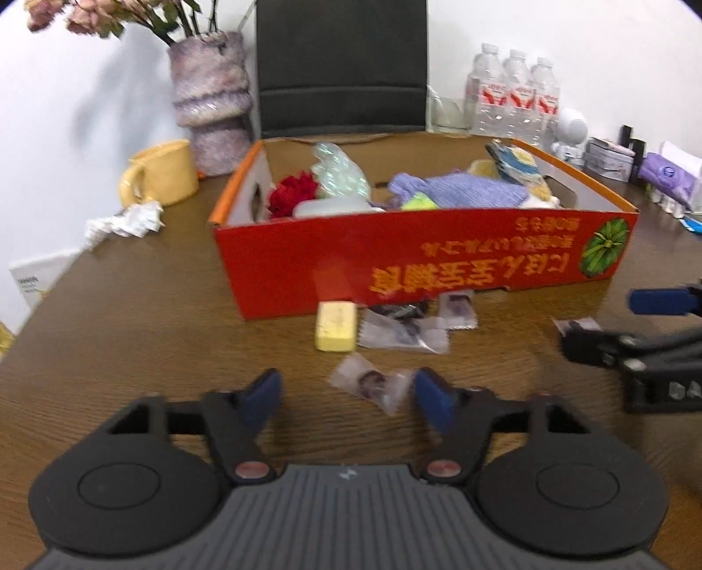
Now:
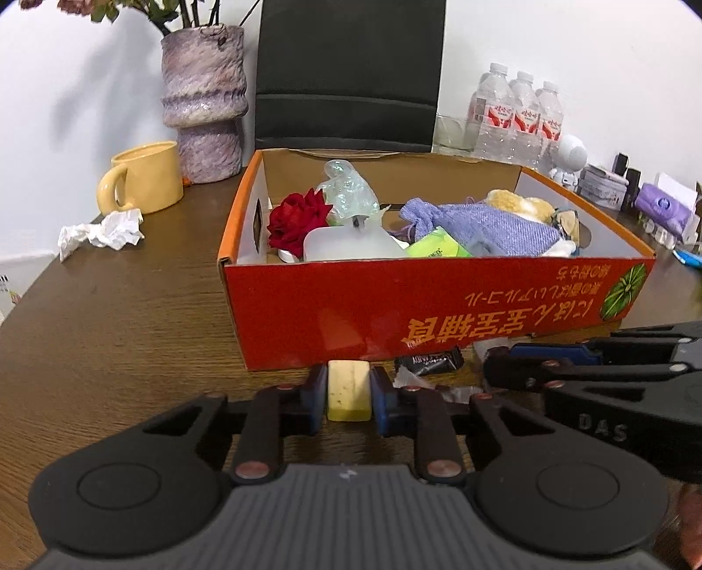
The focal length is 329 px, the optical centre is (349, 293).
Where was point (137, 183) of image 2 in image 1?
[155, 179]
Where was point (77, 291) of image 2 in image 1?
[104, 273]
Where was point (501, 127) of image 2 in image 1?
[497, 104]
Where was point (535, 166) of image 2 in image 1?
[536, 141]
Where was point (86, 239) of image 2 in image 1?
[111, 231]
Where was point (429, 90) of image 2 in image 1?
[417, 74]
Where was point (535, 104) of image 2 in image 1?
[530, 80]
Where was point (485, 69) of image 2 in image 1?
[478, 50]
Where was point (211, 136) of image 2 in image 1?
[220, 133]
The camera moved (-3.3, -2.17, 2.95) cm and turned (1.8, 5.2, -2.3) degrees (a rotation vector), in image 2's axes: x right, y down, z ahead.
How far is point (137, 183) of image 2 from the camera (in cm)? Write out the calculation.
In image 1: (155, 179)
Lens distortion: too large to triangulate
Depth by eye ≈ 32.4 cm
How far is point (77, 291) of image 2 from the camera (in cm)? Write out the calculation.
In image 1: (104, 273)
Lens distortion: too large to triangulate
Depth by eye ≈ 22.2 cm
